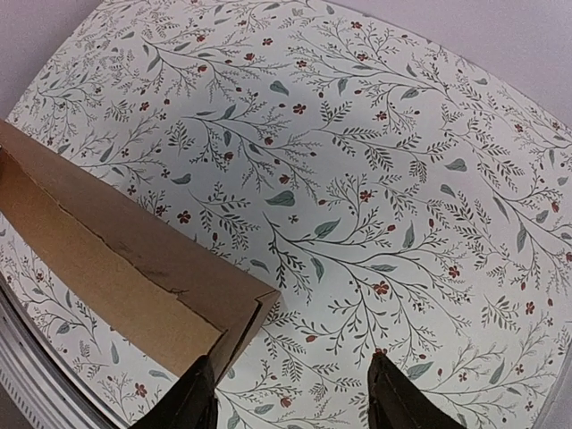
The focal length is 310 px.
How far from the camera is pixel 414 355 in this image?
0.29m

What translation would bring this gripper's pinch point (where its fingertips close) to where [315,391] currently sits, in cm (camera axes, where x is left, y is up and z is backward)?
(-2.9, -14.2, -19.9)

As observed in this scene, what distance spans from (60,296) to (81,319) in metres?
0.06

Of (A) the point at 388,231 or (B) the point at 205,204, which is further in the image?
(B) the point at 205,204

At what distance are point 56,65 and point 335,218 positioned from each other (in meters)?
0.66

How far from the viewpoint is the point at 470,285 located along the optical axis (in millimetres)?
305

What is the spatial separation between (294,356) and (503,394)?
0.27 m

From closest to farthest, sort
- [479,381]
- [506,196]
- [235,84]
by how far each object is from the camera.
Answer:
[479,381], [506,196], [235,84]

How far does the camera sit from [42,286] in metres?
0.35

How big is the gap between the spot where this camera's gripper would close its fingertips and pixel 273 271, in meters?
0.24

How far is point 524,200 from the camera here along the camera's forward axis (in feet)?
1.06

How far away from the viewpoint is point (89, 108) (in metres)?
0.43

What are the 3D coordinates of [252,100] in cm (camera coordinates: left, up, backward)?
(4.7, 15.1, -39.2)

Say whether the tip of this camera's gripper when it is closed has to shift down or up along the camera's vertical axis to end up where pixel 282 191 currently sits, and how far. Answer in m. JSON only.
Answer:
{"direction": "up", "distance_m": 0.077}

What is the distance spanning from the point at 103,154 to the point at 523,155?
0.61 meters

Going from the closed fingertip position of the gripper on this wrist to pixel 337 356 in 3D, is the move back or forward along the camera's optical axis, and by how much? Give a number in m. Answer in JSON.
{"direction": "forward", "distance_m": 0.208}

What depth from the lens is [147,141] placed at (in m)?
0.39

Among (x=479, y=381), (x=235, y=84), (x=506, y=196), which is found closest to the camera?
(x=479, y=381)

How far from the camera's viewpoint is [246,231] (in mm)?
346

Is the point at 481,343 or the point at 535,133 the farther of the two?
the point at 535,133

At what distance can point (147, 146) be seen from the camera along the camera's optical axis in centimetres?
39.0

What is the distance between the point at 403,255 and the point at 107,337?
0.38 meters

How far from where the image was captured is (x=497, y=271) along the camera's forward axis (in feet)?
1.00

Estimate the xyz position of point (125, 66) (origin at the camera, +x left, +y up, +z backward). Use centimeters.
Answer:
(28.4, 25.6, -44.1)

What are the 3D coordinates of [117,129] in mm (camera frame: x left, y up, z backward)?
(259, 128, -405)

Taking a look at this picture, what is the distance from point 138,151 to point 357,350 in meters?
0.38
